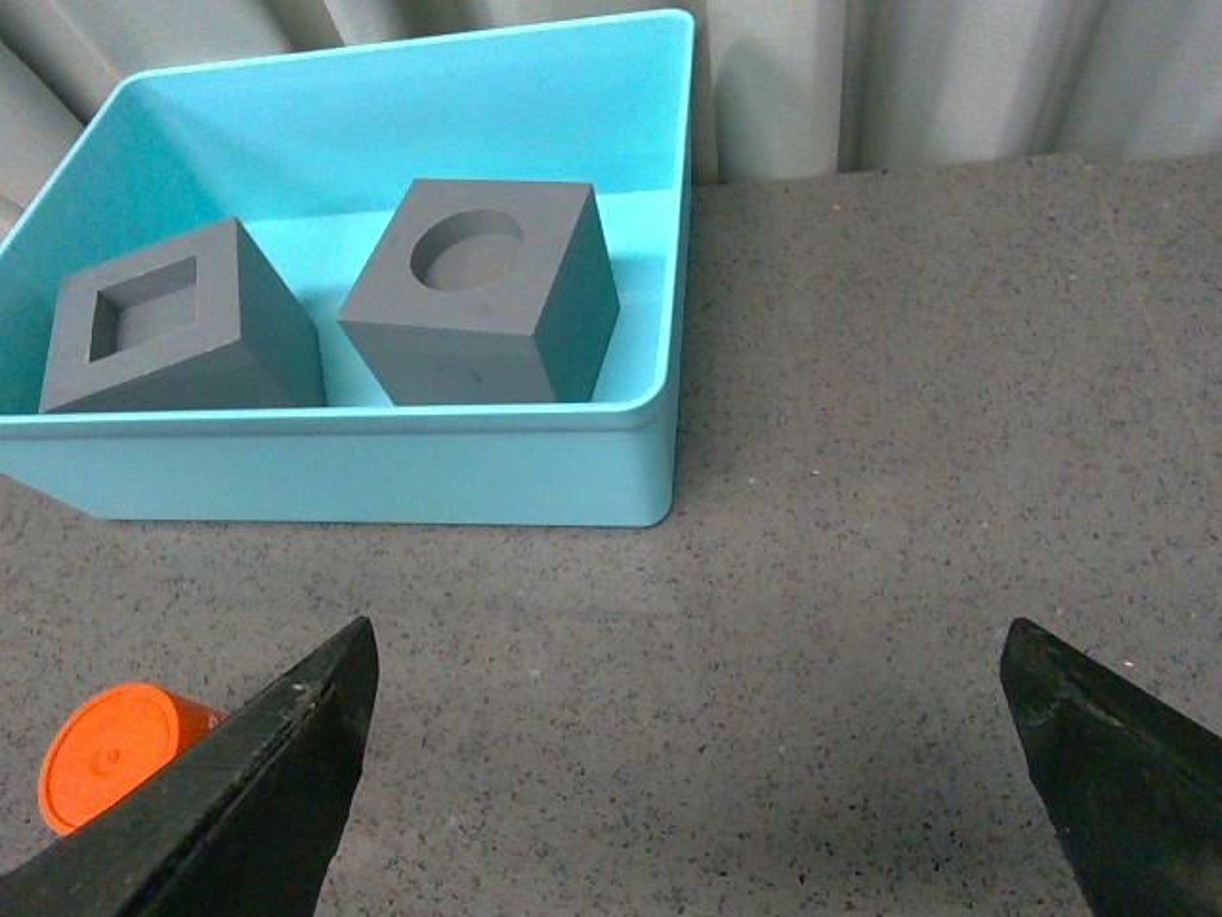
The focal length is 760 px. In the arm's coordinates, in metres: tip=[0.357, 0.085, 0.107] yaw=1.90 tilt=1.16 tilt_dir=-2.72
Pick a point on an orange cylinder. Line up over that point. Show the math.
Orange cylinder: pixel (115, 749)
Where the gripper would land: (748, 869)
Error right in the image ≈ -0.185 m
Error up in the image ≈ 0.024 m
Image right, in the arm's axes = (cos(yaw), sin(yaw)) = (cos(1.90), sin(1.90)) = (-0.323, 0.946)
Image up, in the arm's axes = (-sin(yaw), cos(yaw)) = (-0.946, -0.323)
Move = error right · image right + error up · image up = -0.185 · (-0.323, 0.946) + 0.024 · (-0.946, -0.323) = (0.037, -0.183) m
New position = tip + move = (0.357, 0.085) + (0.037, -0.183) = (0.394, -0.098) m
Distance to move = √(0.037² + (-0.183)²) = 0.187 m
Lined up to begin with (within 0.02 m)? 0.187 ≥ 0.02, so no
